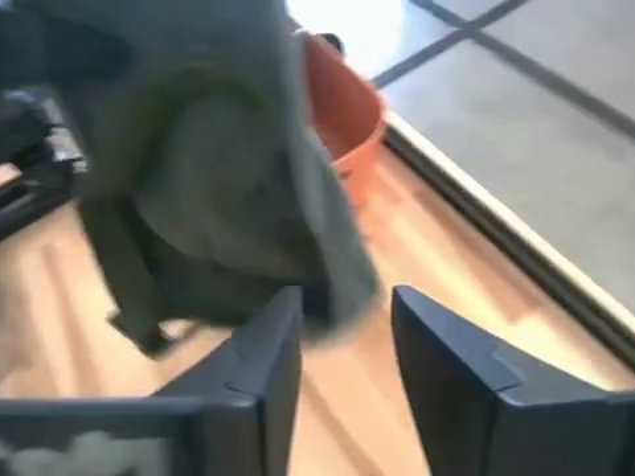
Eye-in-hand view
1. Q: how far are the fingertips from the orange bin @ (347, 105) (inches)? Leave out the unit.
15.7
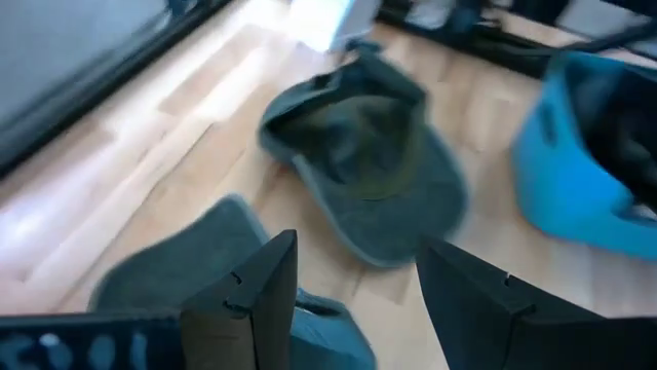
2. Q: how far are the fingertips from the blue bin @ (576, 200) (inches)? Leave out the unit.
13.3
